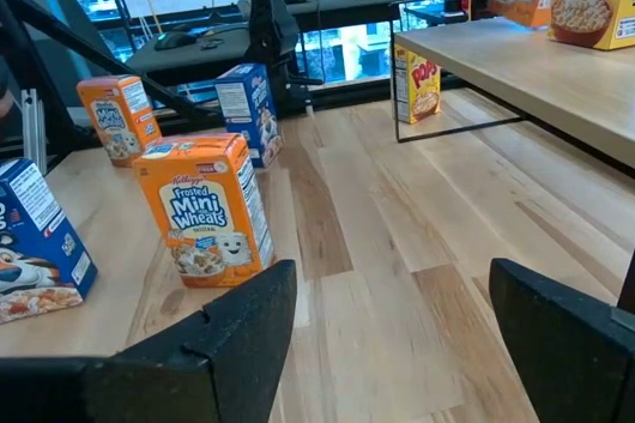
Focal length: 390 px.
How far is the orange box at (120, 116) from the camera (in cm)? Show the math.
Real span ≈ 8.8 cm
Edges: (94, 128), (150, 104)
Span in pixels = √((150 - 94)² + (128 - 104)²) = 61 px
Distance from the camera = focal length · real span / span in pixels = 390 · 8.8 / 61 = 56.3 cm
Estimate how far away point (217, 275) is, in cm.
32.5
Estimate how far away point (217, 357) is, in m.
0.062
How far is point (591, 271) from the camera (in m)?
0.309
